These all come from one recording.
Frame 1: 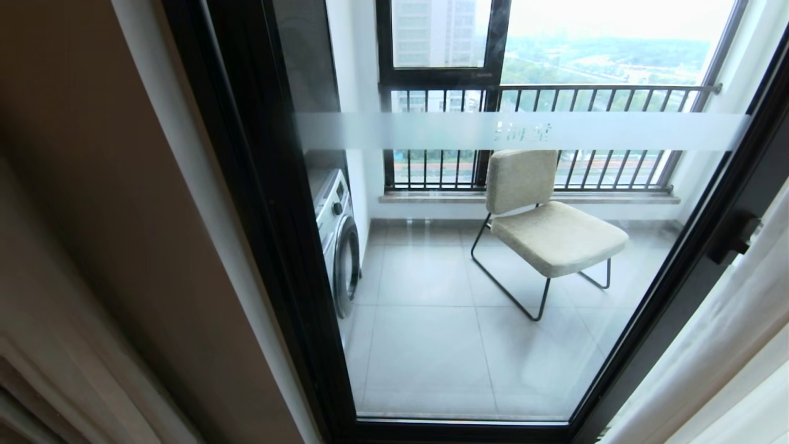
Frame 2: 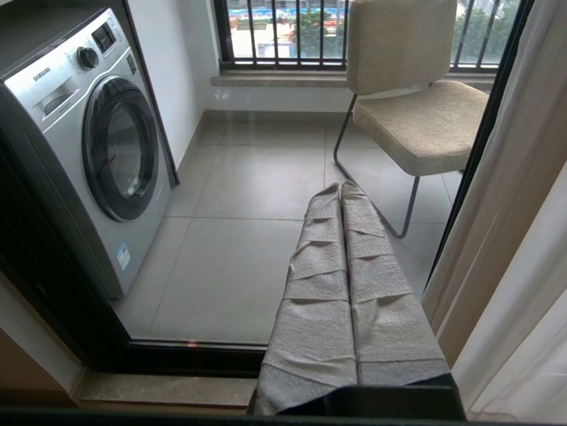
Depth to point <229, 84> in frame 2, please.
Point <229, 84> in frame 2 sits 1.72 m from the camera.

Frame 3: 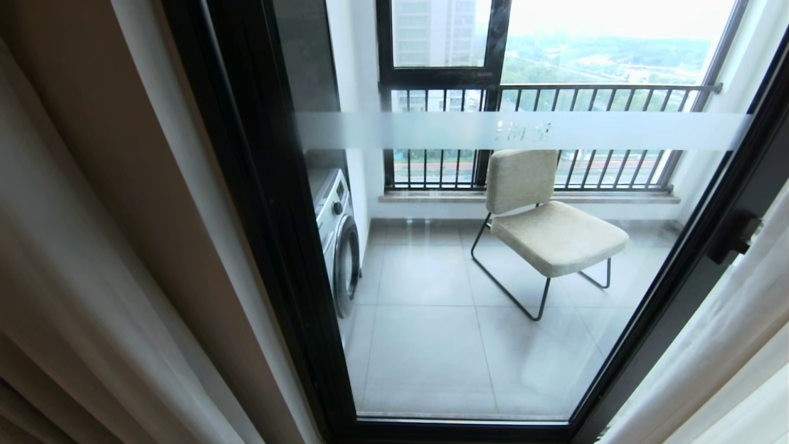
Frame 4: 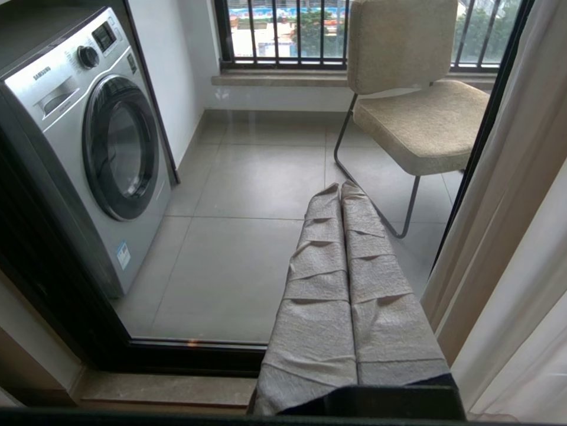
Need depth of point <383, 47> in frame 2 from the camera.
The distance from the camera to point <383, 47> in frame 2 is 1.26 m.

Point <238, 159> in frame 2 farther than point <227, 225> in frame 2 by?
Relative to the camera, point <238, 159> in frame 2 is deeper than point <227, 225> in frame 2 by 0.25 m.

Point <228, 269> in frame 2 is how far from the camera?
Seen from the camera, point <228, 269> in frame 2 lies at a depth of 1.26 m.

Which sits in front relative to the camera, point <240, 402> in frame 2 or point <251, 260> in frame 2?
Weighing point <240, 402> in frame 2 against point <251, 260> in frame 2 for camera distance, the nearer is point <240, 402> in frame 2.

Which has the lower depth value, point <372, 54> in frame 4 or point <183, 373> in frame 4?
In the depth comparison of point <372, 54> in frame 4 and point <183, 373> in frame 4, the closer one is point <183, 373> in frame 4.

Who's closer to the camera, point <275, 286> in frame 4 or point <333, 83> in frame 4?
The nearer to the camera, of point <275, 286> in frame 4 and point <333, 83> in frame 4, is point <275, 286> in frame 4.

